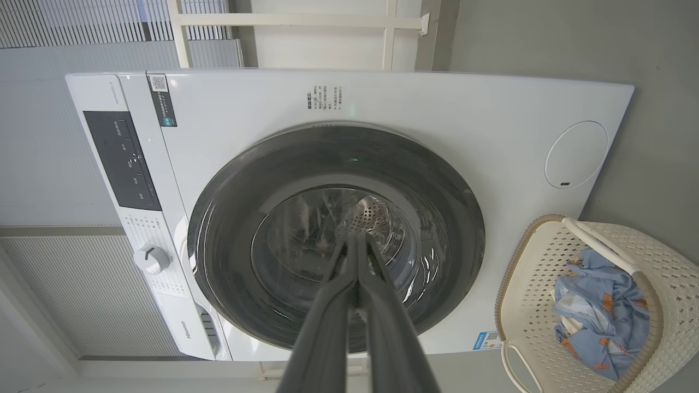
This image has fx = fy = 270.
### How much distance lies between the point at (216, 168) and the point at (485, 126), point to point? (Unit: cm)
38.5cm

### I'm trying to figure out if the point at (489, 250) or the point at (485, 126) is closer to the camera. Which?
the point at (485, 126)

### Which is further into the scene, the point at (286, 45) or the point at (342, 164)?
the point at (286, 45)

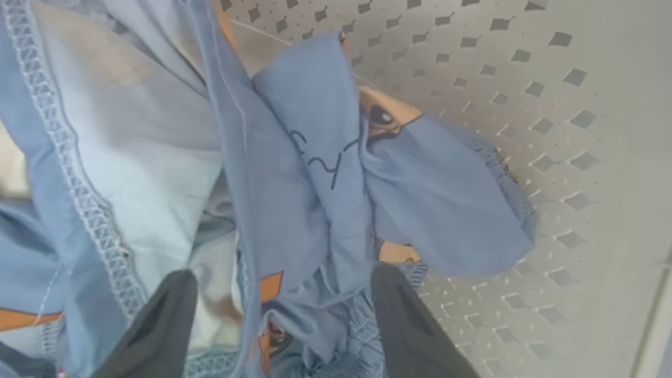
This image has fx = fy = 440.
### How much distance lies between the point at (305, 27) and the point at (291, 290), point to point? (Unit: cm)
9.1cm

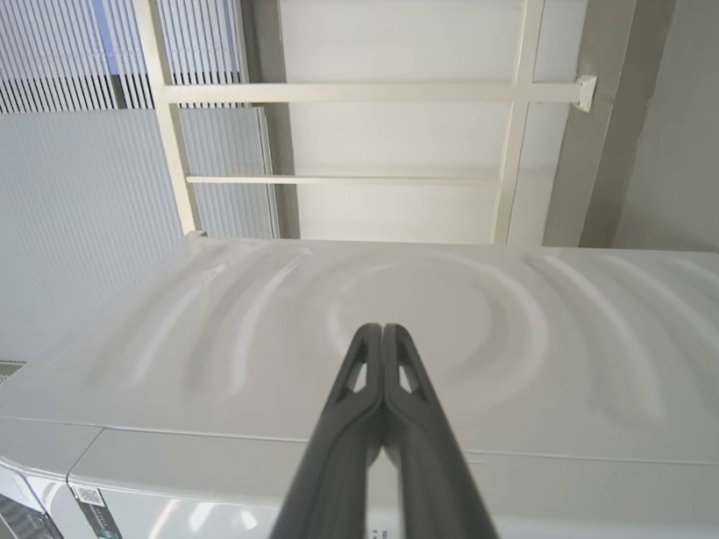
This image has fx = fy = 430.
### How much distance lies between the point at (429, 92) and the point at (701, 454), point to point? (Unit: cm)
78.2cm

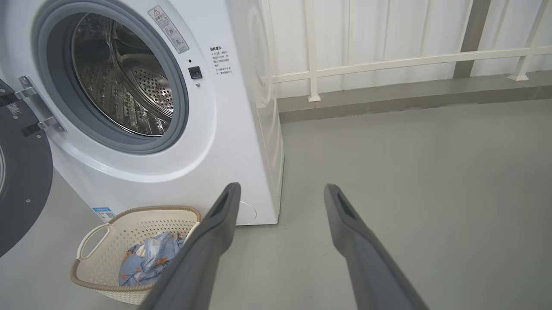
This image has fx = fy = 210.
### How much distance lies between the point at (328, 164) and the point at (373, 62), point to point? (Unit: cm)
68.2cm

